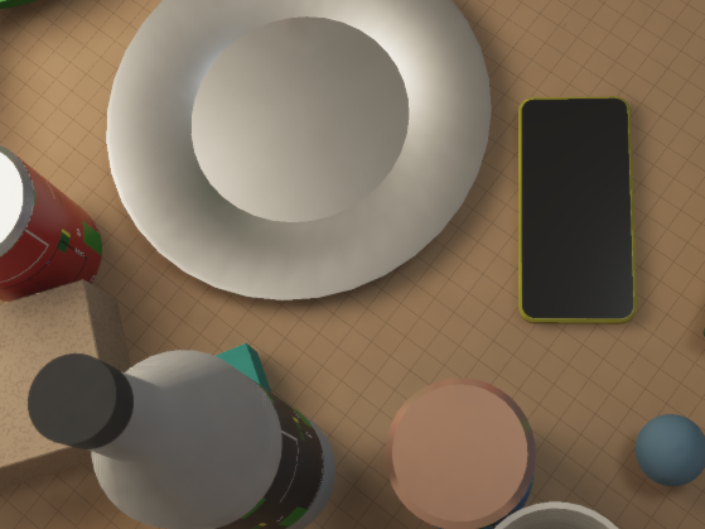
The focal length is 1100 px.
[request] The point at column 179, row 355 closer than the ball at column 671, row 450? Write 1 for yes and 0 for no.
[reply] 1
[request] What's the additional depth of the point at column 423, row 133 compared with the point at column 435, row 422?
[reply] It's 151 mm farther away.
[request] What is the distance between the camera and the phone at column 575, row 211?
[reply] It's about 661 mm away.
